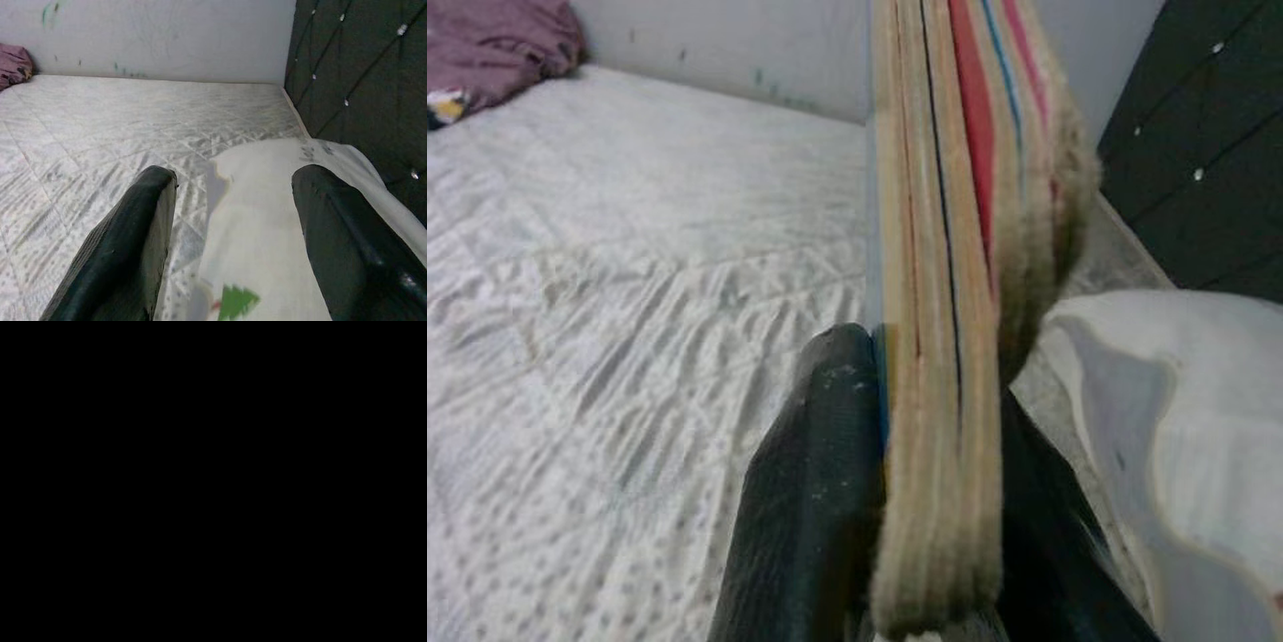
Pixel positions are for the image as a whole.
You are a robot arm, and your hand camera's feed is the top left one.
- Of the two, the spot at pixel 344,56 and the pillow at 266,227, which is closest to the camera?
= pillow at 266,227
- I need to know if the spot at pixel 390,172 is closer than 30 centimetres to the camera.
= No
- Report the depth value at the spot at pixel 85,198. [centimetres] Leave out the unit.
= 60.6
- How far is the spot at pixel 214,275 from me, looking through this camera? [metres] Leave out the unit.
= 0.328
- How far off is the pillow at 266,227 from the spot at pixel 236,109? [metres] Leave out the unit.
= 0.749
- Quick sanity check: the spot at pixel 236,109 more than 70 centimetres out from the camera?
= Yes
